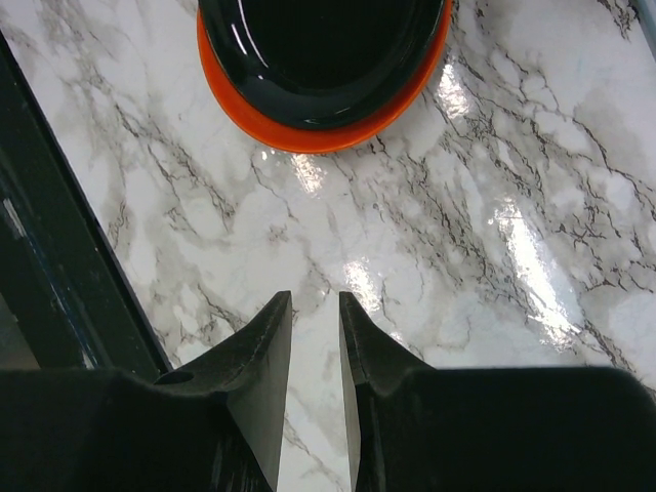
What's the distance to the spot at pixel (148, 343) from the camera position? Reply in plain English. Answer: Close to 34.2 centimeters.
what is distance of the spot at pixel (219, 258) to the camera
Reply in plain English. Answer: That's 30.6 centimeters.
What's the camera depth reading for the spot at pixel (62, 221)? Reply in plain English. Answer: Around 34.2 centimeters.
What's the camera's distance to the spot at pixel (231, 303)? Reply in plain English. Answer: The camera is 31.1 centimeters from the spot at pixel (231, 303).
